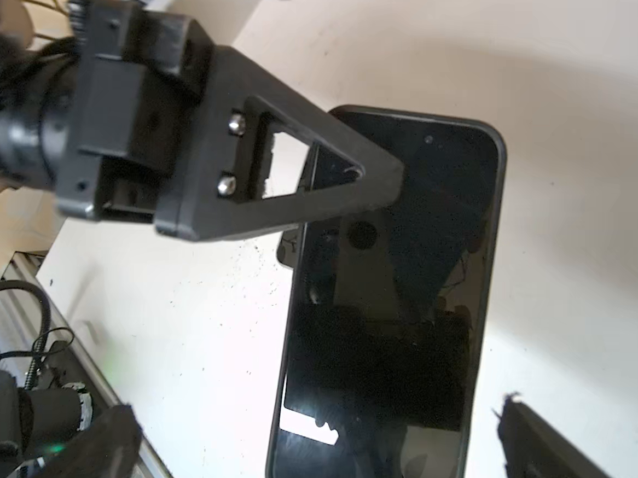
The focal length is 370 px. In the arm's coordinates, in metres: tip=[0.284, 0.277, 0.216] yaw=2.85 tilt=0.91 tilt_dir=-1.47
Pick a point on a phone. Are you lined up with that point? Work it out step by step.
Phone: pixel (383, 347)
Going straight down, the gripper lands at: (376, 405)
Error right in the image ≈ 0.005 m
Error up in the image ≈ 0.019 m
Image right, in the arm's axes = (cos(yaw), sin(yaw)) = (cos(2.85), sin(2.85)) = (-0.958, 0.287)
Image up, in the arm's axes = (-sin(yaw), cos(yaw)) = (-0.287, -0.958)
Move = error right * image right + error up * image up = 0.005 * (-0.958, 0.287) + 0.019 * (-0.287, -0.958) = (-0.010, -0.017) m
Goal = tip + move = (0.284, 0.277) + (-0.010, -0.017) = (0.274, 0.260) m
Length of the move = sqrt((-0.010)^2 + (-0.017)^2) = 0.01972 m
Lined up (within 0.02 m)? 0.01972 < 0.02, so yes
